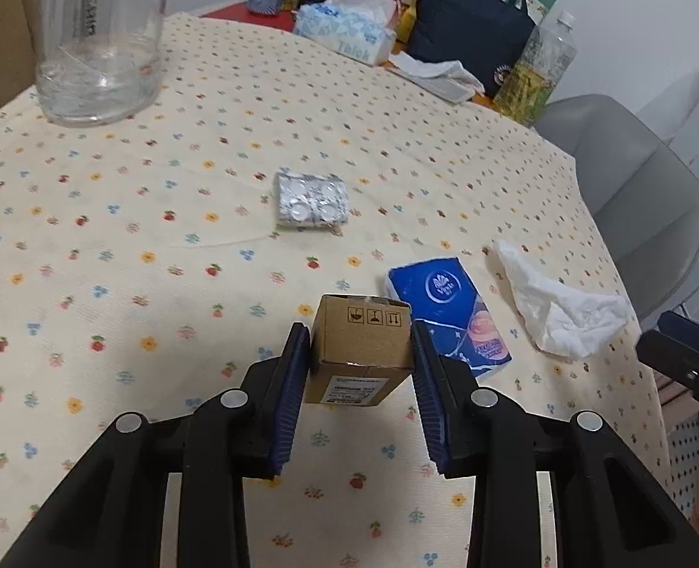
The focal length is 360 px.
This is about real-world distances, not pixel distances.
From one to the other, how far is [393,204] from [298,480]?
200mm

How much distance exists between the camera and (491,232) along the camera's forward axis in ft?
0.938

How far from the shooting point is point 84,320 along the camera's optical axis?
13.6cm

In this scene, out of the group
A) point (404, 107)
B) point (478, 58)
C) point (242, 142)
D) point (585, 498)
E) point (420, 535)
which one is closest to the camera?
point (585, 498)

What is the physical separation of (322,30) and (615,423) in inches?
22.49

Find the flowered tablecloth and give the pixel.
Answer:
[124, 248]

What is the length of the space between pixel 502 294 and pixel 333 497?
181mm

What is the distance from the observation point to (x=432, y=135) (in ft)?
1.203

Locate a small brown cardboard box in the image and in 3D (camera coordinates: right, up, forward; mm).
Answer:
(363,353), at (4, -22, 114)

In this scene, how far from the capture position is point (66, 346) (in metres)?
0.125

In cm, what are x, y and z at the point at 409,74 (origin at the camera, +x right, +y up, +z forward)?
(9.3, 32.2, 48.3)

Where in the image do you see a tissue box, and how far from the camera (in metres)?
(346, 29), 0.408 metres

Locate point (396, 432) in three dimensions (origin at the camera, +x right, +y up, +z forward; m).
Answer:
(0.022, -0.071, 0.160)

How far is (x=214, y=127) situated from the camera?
9.86 inches

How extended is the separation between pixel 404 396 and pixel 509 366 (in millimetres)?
79

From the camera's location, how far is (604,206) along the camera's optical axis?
1.973ft

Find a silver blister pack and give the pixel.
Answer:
[311, 207]

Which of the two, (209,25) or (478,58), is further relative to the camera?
(478,58)

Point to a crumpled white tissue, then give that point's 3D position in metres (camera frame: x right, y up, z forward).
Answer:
(561, 312), at (0.136, -0.022, 0.202)

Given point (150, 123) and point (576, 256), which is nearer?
point (150, 123)

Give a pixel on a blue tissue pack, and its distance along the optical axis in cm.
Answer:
(450, 312), 18.5 cm

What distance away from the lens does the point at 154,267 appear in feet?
0.549

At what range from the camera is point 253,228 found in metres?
0.204
